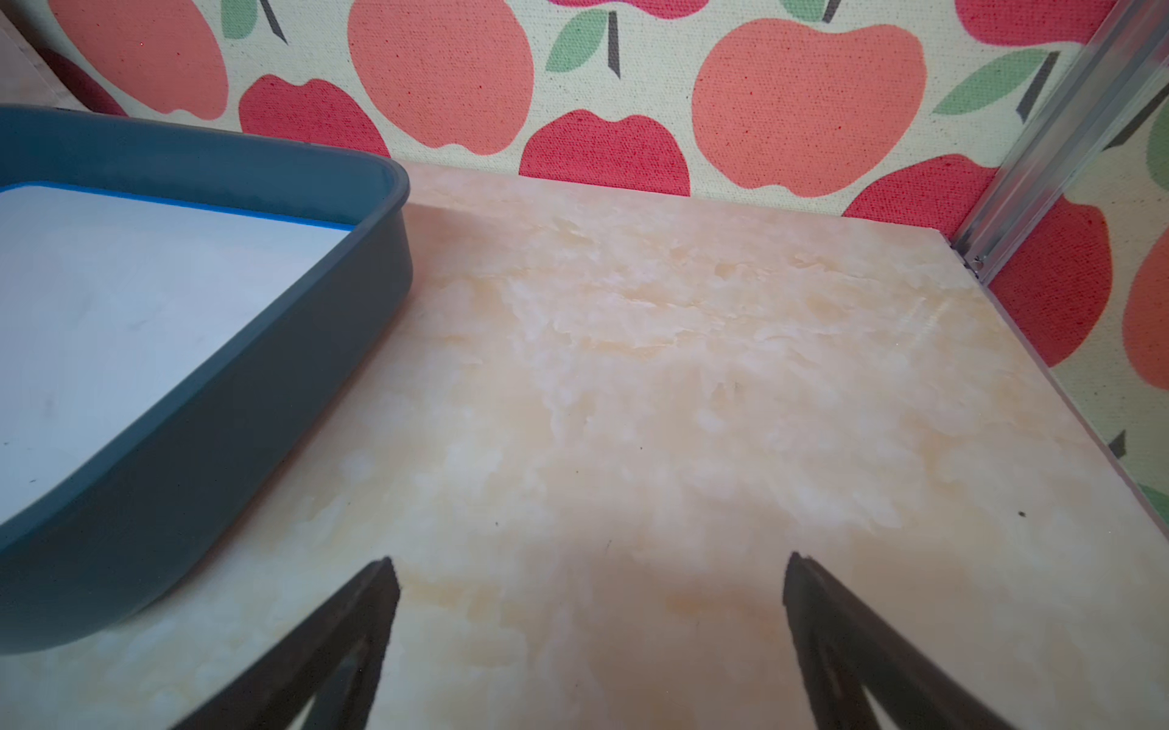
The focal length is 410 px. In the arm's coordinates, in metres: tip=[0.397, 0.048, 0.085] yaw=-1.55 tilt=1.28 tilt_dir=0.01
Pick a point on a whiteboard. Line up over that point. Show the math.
Whiteboard: pixel (131, 280)
Where the gripper would land: (575, 668)
Gap right in the picture ~ -0.267 m
Gap up in the picture ~ 0.169 m
Picture right, in the arm's axes = (cos(yaw), sin(yaw)) = (cos(-1.55), sin(-1.55)) = (0.021, -1.000)
Picture up, in the arm's axes = (-sin(yaw), cos(yaw)) = (1.000, 0.021)
Move = gap right * picture right + gap up * picture up = -0.267 * (0.021, -1.000) + 0.169 * (1.000, 0.021) = (0.163, 0.271) m
New position = tip + move = (0.397, 0.048) + (0.163, 0.271) = (0.560, 0.319) m
Distance to move = sqrt(0.163**2 + 0.271**2) = 0.316 m
Lined up to begin with (within 0.02 m)? 0.316 >= 0.02, so no
